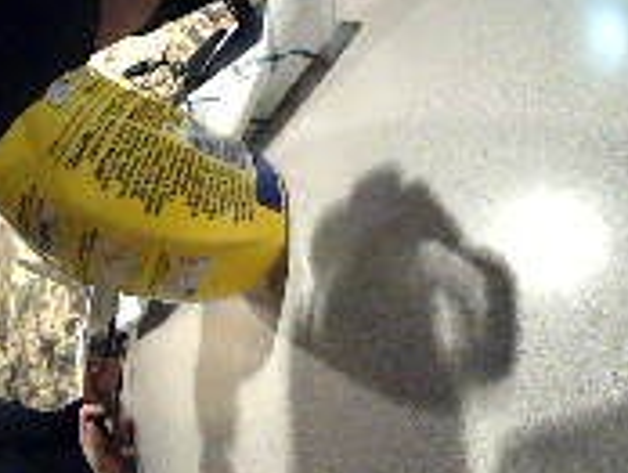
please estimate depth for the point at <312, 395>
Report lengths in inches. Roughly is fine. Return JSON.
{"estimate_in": 3}
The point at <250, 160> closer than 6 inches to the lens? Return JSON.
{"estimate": true}
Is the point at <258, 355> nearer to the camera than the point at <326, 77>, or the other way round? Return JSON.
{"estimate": "point at <258, 355>"}
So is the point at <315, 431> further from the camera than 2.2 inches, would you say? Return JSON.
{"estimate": true}
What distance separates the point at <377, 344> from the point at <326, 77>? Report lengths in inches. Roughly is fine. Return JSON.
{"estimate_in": 6}
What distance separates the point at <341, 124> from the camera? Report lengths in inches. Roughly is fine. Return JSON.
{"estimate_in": 5}
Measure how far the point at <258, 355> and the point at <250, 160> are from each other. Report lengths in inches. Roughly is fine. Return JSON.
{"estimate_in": 3}
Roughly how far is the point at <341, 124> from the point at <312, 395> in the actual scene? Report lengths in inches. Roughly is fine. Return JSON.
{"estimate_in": 5}
